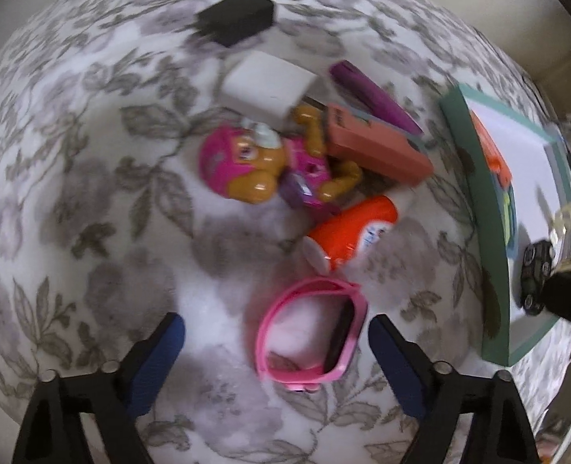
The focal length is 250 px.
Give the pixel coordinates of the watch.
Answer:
(306, 332)

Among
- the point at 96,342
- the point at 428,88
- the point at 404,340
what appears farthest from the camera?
the point at 428,88

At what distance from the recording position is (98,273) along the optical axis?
4.42 inches

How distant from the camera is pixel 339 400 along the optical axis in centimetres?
12.0

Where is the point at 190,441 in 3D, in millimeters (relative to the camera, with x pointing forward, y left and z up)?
(101, 56, -124)

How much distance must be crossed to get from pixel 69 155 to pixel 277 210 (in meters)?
0.153

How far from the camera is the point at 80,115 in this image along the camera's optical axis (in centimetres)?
12.5

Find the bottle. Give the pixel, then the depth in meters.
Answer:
[351, 231], 0.114 meters

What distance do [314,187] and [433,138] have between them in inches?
4.94

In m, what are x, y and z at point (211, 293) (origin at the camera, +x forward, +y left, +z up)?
(0.121, 0.038, -0.031)

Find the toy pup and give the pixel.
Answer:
(262, 166)

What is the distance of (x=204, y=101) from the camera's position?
0.139m

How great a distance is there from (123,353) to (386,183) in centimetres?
18.8

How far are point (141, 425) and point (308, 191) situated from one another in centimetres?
16.8

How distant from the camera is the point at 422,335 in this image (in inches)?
5.26

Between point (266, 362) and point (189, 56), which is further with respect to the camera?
point (189, 56)

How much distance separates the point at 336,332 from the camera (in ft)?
0.398

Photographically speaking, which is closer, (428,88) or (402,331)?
(402,331)

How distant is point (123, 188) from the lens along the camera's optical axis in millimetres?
123

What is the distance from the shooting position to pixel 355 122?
0.400 ft
